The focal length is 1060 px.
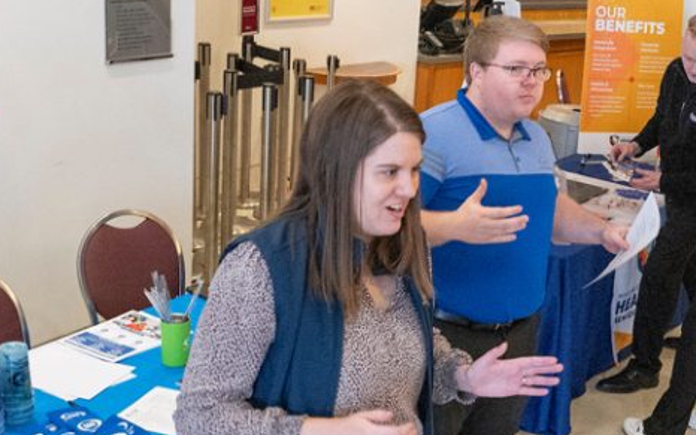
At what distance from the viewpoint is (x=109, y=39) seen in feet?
14.6

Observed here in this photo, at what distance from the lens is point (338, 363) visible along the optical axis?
1.75 m

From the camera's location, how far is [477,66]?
2.80 m

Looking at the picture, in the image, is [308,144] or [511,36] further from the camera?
[511,36]

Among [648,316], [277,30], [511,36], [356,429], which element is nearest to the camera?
[356,429]

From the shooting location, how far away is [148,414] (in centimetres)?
253

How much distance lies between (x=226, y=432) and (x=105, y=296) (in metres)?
1.99

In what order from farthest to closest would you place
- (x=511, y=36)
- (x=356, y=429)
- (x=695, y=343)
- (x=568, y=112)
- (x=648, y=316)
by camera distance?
1. (x=568, y=112)
2. (x=648, y=316)
3. (x=695, y=343)
4. (x=511, y=36)
5. (x=356, y=429)

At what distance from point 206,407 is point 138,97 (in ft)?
10.4

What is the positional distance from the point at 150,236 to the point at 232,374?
6.75 feet

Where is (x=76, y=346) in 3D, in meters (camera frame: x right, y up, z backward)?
(-0.76, -0.36, -2.93)

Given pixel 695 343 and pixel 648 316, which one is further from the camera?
pixel 648 316

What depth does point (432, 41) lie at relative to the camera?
29.4 ft

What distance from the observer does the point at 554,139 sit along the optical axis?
5772 millimetres

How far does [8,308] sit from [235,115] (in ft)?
10.3

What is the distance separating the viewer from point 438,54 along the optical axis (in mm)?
8915

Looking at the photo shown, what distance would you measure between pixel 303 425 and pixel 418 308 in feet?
1.20

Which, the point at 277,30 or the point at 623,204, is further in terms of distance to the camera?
the point at 277,30

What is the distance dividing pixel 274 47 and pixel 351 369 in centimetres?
612

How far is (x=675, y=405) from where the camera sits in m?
4.15

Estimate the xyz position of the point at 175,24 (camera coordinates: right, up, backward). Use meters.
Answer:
(-0.76, 0.84, -4.75)

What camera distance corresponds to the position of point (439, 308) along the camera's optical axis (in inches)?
115

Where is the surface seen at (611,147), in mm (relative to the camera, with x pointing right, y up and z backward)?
(1292, 336, -5308)
